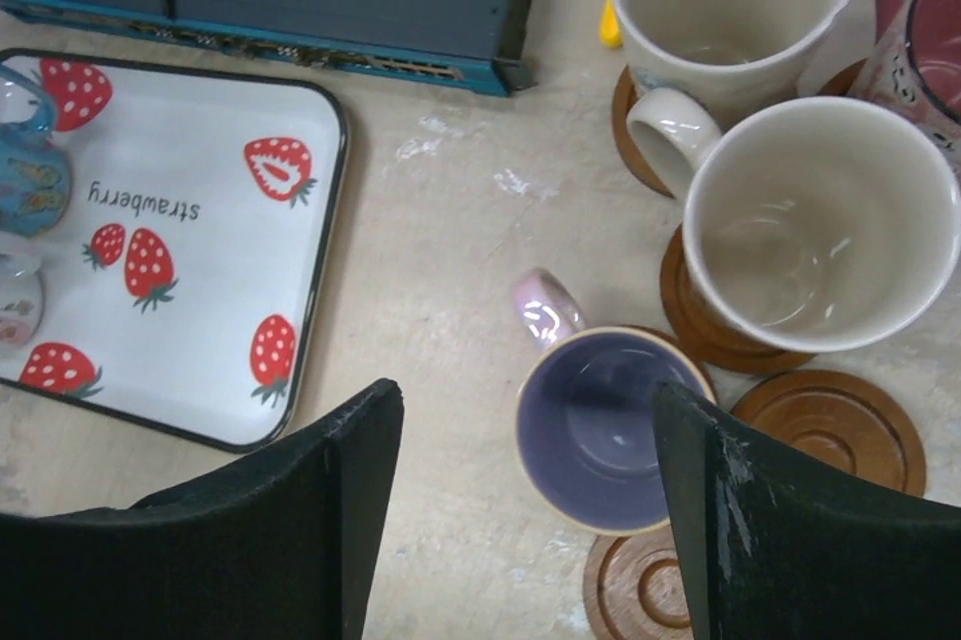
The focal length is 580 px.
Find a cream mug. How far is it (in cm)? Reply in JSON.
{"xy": [818, 194], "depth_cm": 27.2}
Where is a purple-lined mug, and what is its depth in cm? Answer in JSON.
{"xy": [582, 432], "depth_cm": 34.5}
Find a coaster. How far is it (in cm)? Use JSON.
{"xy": [826, 412], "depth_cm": 32.8}
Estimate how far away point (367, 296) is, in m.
0.404
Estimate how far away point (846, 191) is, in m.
0.255
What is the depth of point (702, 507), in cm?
10.7
